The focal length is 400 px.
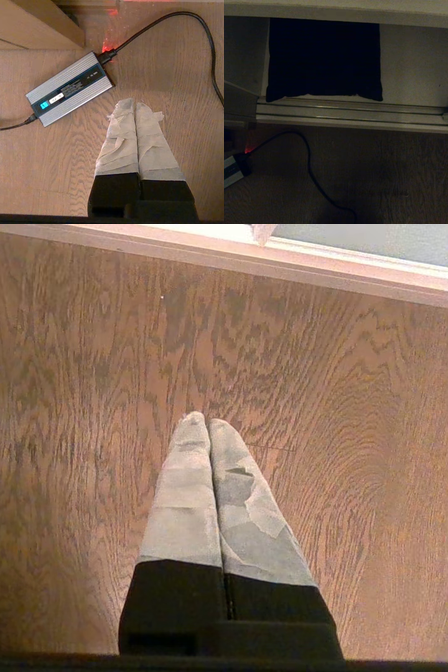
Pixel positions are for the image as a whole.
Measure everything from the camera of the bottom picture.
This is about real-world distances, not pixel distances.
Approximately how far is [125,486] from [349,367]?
35.1 centimetres

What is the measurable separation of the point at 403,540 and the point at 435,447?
0.472 ft

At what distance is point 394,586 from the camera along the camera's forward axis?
0.638 m

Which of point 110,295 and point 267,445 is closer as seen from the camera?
point 110,295

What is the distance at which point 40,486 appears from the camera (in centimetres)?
52.2

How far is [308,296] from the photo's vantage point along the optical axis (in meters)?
0.549

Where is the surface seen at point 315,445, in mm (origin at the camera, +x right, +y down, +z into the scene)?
(126, -4, 584)

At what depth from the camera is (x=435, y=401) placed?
0.605 m

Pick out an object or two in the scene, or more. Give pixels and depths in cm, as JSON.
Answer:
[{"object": "floor", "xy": [391, 472], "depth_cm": 61.0}]

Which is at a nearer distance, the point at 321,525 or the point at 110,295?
the point at 110,295

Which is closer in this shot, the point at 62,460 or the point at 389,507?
the point at 62,460

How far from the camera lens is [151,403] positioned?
0.533 m

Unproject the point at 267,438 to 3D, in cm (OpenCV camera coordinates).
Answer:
(5.9, -1.3, 56.9)

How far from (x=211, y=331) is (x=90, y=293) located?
167 millimetres

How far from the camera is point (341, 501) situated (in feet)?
1.979

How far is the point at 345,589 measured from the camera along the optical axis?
2.047ft

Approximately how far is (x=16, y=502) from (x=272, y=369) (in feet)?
1.306

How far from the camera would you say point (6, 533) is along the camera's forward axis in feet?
1.711
